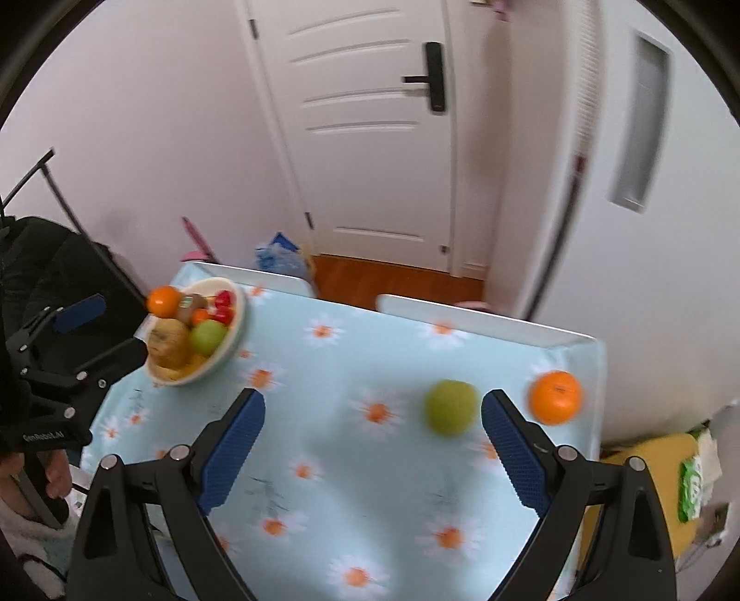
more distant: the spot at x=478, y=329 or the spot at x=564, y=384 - The spot at x=478, y=329
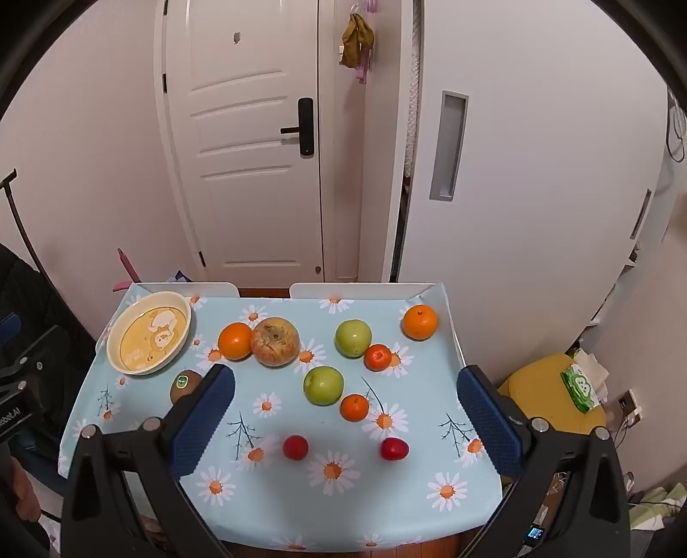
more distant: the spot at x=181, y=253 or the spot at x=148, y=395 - The spot at x=181, y=253
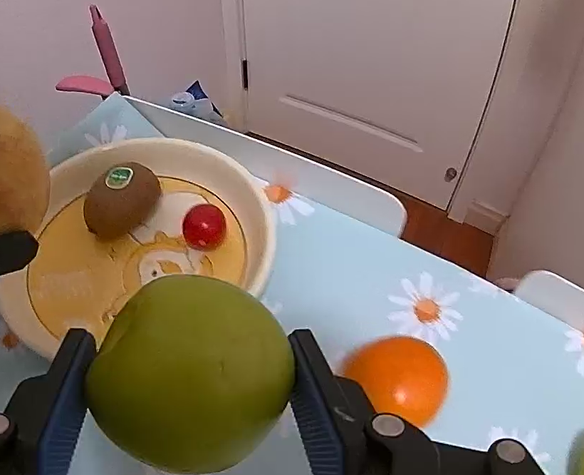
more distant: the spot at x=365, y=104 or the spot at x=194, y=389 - The spot at x=365, y=104
